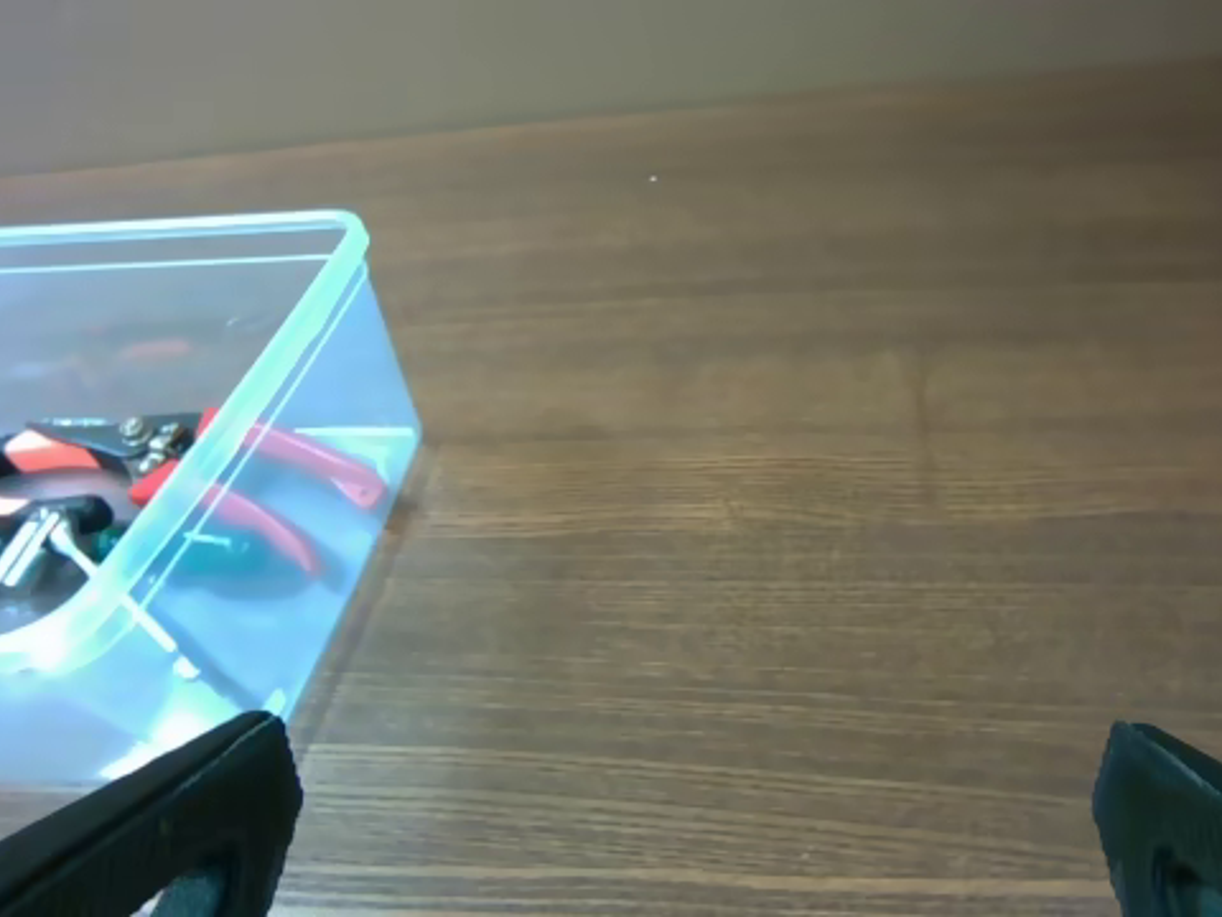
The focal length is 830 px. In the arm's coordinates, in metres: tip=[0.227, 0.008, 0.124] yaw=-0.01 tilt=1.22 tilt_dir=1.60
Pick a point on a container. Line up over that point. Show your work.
Container: at (110, 319)
Spot straight below the gripper: below the picture
Gap right in the picture ≈ -0.266 m
Gap up in the picture ≈ 0.247 m
Picture right, in the arm's axes = (cos(yaw), sin(yaw)) = (cos(-0.01), sin(-0.01)) = (1.000, -0.010)
Picture up, in the arm's axes = (-sin(yaw), cos(yaw)) = (0.010, 1.000)
Move = gap right * picture right + gap up * picture up = -0.266 * (1.000, -0.010) + 0.247 * (0.010, 1.000) = (-0.264, 0.250) m
Target = tip + move = (0.227, 0.008) + (-0.264, 0.250) = (-0.037, 0.258) m
Distance to move = sqrt((-0.264)^2 + 0.250^2) = 0.364 m
Lined up already (within 0.02 m)? 0.364 >= 0.02, so no
